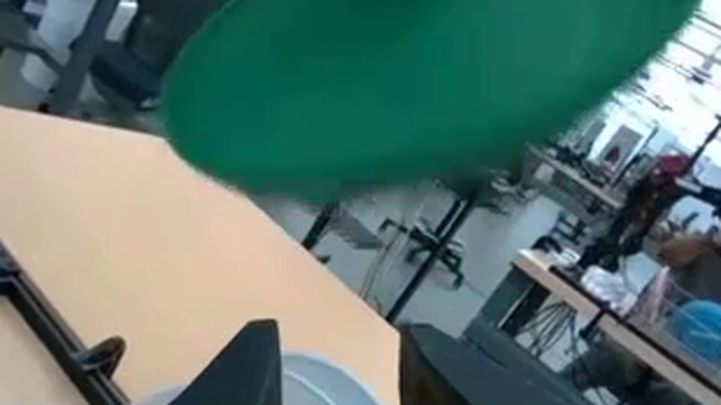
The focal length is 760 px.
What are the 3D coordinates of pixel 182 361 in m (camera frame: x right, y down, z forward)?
(-0.220, 0.196, 0.899)

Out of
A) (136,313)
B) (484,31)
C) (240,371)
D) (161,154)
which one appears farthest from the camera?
(161,154)

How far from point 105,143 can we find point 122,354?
2.326 ft

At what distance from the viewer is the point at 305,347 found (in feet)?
3.750

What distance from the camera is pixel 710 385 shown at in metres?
2.324

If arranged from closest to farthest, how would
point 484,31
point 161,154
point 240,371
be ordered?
point 240,371 < point 484,31 < point 161,154

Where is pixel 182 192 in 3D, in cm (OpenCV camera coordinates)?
(-34.5, -2.0, 142.2)

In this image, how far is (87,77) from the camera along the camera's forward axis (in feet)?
10.590

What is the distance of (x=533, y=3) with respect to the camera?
358 mm

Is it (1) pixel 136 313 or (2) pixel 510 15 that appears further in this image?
(1) pixel 136 313

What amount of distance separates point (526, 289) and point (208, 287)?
6.041ft

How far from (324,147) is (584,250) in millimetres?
2740

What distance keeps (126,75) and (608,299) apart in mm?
2144

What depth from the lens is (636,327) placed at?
2445mm

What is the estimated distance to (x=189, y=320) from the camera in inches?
39.51

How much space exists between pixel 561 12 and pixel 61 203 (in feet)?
3.032

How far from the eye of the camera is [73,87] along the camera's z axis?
311.0 cm

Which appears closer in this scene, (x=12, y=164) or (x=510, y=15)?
(x=510, y=15)

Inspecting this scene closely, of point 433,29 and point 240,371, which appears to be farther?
point 433,29

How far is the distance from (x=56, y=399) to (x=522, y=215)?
444.4cm

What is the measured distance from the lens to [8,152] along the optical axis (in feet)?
3.700

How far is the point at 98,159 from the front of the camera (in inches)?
51.99

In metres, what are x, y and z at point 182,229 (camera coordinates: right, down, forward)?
(-0.307, 0.046, 1.263)
